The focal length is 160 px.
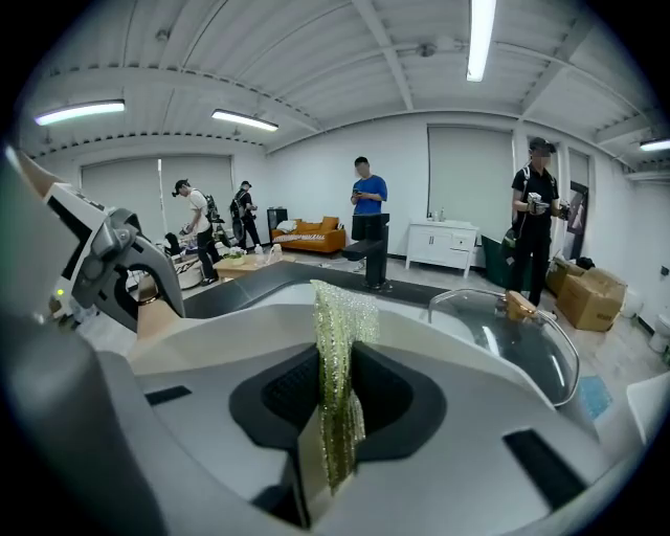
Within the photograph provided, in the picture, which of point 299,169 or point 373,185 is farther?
point 299,169

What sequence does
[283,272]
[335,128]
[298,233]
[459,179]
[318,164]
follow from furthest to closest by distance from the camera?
[298,233]
[318,164]
[335,128]
[459,179]
[283,272]

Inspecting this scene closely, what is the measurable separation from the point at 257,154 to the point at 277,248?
12.331 ft

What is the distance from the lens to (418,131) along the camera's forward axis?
2.107 meters

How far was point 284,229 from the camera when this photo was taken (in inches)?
153.17

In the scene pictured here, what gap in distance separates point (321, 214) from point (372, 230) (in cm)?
349.6

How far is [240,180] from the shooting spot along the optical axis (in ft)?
11.161

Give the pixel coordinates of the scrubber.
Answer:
[337,335]

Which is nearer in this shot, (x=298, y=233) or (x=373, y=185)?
(x=373, y=185)

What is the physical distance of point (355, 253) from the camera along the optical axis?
271 mm

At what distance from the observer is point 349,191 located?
310.3cm

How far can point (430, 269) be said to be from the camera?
2430 mm

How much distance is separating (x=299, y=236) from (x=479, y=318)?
3.579 m

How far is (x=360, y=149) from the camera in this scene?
2689mm

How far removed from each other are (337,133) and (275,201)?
8.075 ft

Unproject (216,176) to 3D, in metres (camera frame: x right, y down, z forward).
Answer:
(-2.979, -2.191, 2.977)

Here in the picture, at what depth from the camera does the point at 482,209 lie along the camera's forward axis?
81.70 inches

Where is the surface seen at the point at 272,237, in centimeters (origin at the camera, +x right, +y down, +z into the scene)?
(-168.9, -75.2, 383.8)
